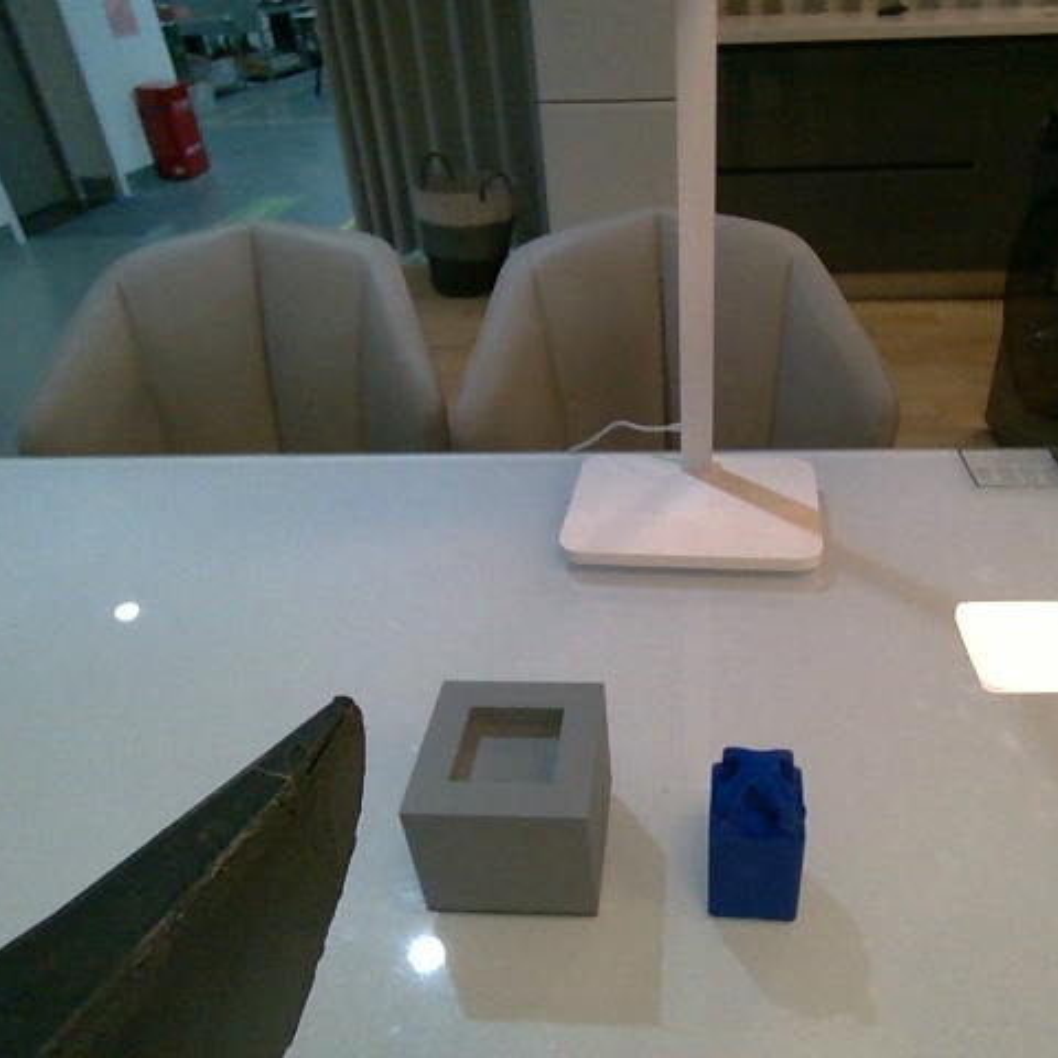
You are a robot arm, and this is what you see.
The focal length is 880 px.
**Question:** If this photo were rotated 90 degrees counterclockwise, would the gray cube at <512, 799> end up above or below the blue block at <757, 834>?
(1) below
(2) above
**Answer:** (1) below

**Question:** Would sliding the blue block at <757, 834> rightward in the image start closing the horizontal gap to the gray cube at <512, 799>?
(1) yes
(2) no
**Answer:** (2) no

